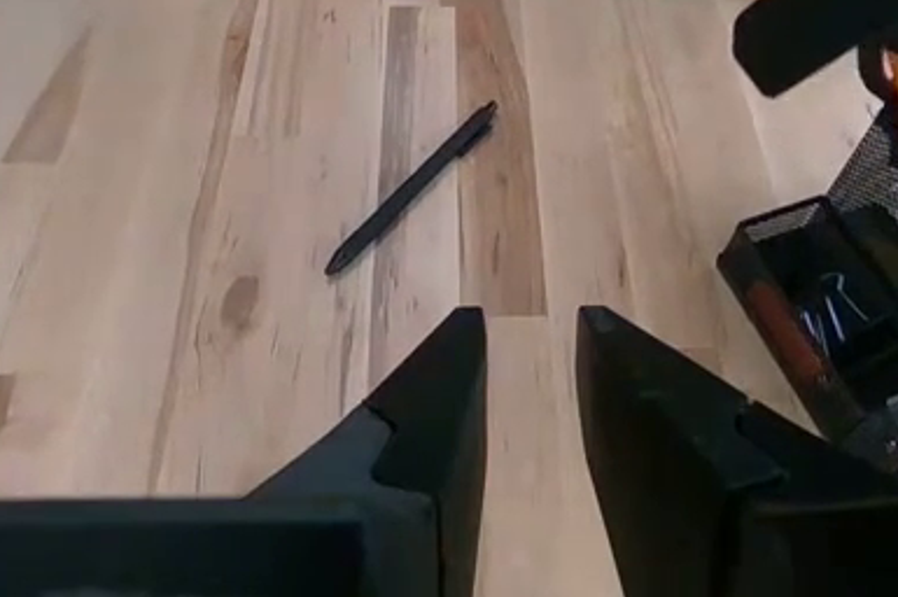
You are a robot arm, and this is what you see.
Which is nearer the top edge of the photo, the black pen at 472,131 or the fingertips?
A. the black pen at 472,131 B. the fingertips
A. the black pen at 472,131

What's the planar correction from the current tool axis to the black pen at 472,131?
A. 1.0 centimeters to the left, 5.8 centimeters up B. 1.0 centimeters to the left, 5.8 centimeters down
B. 1.0 centimeters to the left, 5.8 centimeters down

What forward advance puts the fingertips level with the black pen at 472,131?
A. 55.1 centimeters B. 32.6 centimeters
B. 32.6 centimeters

